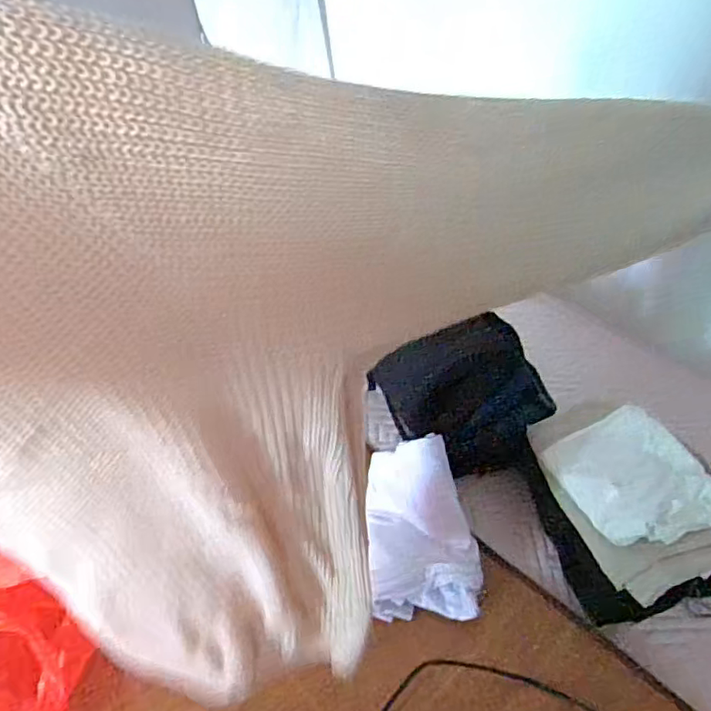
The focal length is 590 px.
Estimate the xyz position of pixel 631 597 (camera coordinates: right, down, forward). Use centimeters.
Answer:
(31.2, 27.5, 61.6)

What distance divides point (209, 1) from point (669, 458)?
1289mm

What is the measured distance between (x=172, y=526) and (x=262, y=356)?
5.43 inches

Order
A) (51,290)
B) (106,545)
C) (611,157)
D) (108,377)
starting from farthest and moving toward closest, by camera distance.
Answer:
1. (106,545)
2. (611,157)
3. (108,377)
4. (51,290)

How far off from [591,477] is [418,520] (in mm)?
226

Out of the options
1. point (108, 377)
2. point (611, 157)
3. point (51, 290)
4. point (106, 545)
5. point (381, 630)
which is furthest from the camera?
point (381, 630)

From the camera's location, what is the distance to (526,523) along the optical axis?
0.771m

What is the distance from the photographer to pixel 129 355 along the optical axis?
28.9 cm

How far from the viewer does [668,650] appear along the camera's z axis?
64.8cm

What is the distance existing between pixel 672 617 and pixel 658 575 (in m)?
0.115

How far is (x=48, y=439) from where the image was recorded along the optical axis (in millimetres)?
312

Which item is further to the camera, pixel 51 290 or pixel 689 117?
pixel 689 117

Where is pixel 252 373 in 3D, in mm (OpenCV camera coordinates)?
(-52, 11, 322)

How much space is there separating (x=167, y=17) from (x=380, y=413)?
108.8 cm

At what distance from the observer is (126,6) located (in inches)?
56.05

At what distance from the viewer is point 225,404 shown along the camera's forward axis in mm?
329

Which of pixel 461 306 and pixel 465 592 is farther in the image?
pixel 465 592

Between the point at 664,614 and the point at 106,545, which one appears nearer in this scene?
the point at 106,545

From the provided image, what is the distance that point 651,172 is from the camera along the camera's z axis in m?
0.331

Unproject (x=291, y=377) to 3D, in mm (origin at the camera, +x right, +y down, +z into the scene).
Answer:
(-33, 13, 332)

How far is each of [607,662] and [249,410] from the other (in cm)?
53.9

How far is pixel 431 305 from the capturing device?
0.358 m

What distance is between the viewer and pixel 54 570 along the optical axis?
1.228 ft
